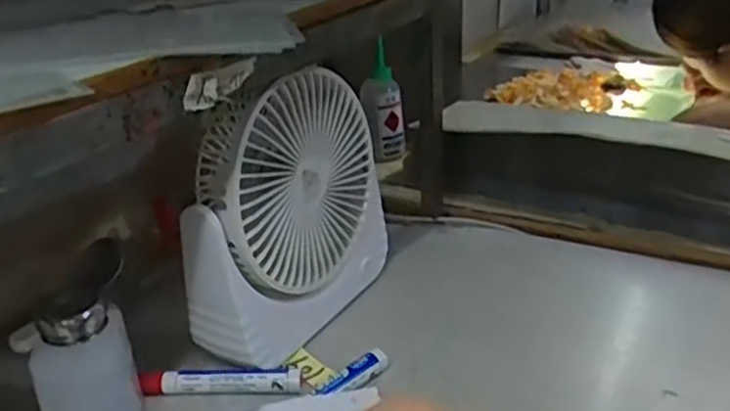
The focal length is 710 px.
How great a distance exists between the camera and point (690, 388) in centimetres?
48.6

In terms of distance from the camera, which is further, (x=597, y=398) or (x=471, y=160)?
(x=471, y=160)

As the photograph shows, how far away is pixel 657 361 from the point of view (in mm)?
504

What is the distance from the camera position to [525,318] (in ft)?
1.832

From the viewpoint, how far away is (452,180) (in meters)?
0.829

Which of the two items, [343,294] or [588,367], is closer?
[588,367]

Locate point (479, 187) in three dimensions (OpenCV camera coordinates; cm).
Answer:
(13.3, -2.1, 83.1)

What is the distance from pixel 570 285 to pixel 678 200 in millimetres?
179

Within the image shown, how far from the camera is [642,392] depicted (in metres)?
0.491

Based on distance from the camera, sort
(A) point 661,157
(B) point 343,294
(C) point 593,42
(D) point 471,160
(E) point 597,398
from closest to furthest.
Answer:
(E) point 597,398, (B) point 343,294, (A) point 661,157, (D) point 471,160, (C) point 593,42

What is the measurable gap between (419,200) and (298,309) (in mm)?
282

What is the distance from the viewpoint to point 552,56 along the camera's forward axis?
1.645 m

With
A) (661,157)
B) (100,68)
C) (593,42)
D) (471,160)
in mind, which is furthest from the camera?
(593,42)

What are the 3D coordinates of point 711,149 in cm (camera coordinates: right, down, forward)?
(34.5, -5.6, 70.7)

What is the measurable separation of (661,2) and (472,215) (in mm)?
432

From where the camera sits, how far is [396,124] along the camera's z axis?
3.004ft

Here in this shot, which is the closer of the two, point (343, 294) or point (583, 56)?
point (343, 294)

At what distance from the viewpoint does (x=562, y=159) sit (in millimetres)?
756

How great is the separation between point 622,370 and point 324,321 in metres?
0.225

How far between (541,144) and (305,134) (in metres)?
0.337

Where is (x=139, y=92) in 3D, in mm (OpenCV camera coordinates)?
(-111, -55, 348)

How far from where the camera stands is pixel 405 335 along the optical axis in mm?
544

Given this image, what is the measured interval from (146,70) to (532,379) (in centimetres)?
34.2
